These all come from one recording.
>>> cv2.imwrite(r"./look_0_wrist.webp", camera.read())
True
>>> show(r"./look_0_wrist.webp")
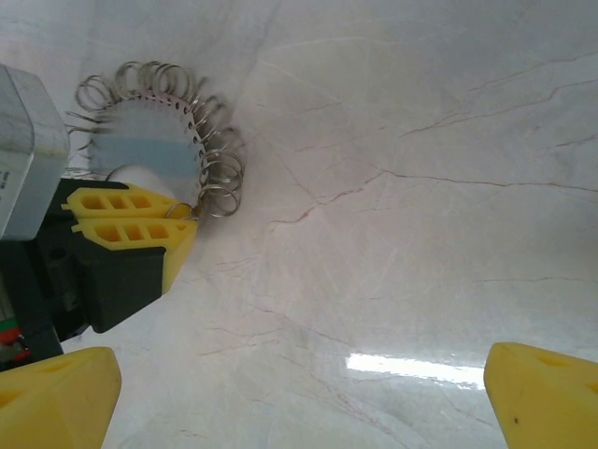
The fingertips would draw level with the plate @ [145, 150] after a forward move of 185 mm.
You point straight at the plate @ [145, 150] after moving 107 mm to the left and 7 mm up.
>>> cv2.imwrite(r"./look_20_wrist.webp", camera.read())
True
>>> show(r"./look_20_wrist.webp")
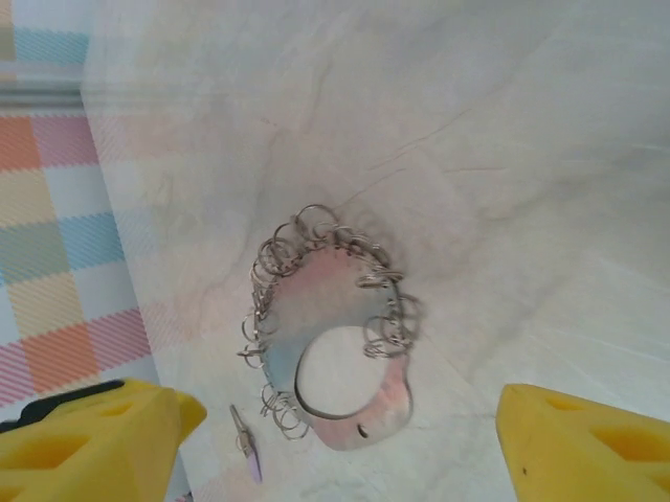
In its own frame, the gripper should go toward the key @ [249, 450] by 79 mm to the left and 271 mm down.
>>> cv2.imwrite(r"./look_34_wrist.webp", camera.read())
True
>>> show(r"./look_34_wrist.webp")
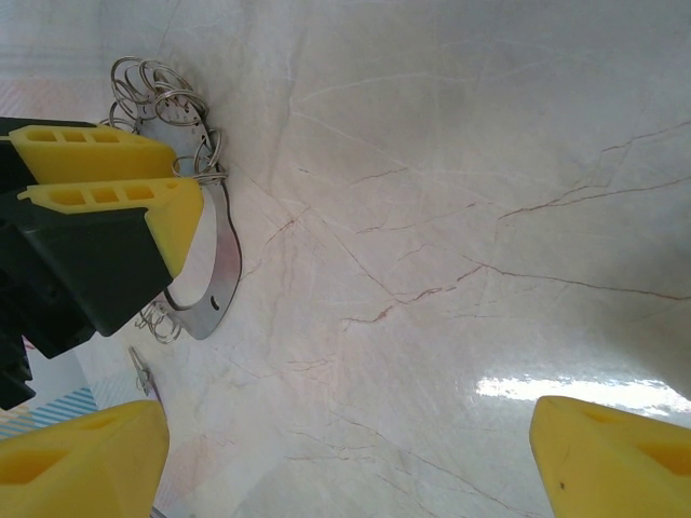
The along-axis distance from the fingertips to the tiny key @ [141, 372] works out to 235 mm.
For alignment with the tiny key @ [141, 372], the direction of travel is left.
